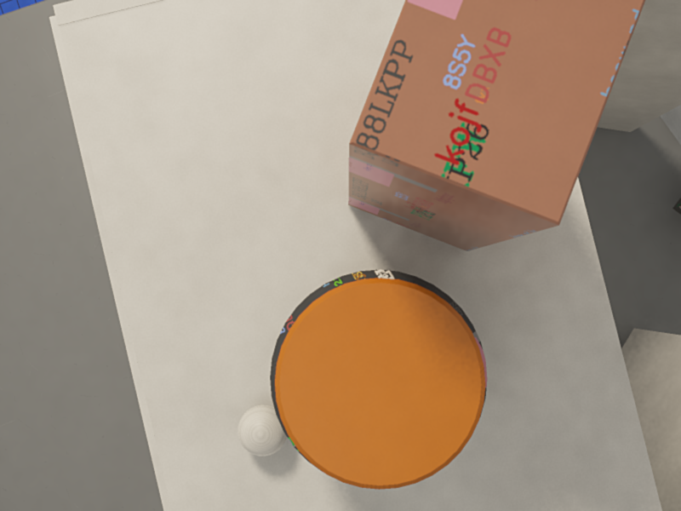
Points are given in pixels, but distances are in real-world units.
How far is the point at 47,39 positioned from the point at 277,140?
61.0 cm

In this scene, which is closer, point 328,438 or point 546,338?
point 328,438

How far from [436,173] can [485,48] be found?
0.040m

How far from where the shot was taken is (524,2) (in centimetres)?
25.8

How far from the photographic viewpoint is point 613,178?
0.951 meters

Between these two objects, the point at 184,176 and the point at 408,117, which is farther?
the point at 184,176

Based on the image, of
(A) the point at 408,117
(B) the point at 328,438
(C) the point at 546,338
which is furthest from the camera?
(C) the point at 546,338

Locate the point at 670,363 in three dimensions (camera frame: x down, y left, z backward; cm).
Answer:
(9.9, -30.3, -79.5)

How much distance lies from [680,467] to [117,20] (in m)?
0.517

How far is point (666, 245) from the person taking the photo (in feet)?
3.109

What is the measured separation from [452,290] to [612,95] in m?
0.441

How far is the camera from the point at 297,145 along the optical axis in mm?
456

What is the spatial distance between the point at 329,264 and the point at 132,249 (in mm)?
104

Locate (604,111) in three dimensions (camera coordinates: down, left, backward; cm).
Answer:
(-14.5, -26.8, -87.7)

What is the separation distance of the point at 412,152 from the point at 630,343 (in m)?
0.739

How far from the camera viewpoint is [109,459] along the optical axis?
945 mm

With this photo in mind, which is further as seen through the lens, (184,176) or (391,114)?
(184,176)

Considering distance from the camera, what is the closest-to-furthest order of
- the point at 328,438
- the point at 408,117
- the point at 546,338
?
the point at 408,117 < the point at 328,438 < the point at 546,338

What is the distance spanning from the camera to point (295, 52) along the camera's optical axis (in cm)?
45.8

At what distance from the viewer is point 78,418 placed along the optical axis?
3.105 ft

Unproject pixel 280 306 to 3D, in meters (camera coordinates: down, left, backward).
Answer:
(0.027, 0.031, -0.454)

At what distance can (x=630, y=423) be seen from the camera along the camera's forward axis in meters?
0.450

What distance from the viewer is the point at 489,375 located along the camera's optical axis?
0.451m
